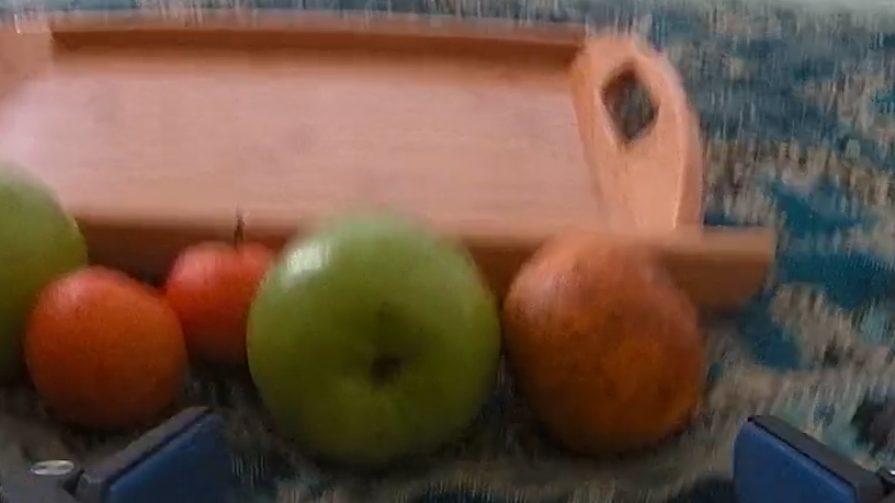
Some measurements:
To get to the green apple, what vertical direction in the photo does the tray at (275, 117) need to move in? down
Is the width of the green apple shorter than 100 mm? Yes.
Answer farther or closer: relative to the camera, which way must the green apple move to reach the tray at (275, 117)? farther
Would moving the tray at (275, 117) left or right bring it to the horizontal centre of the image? right
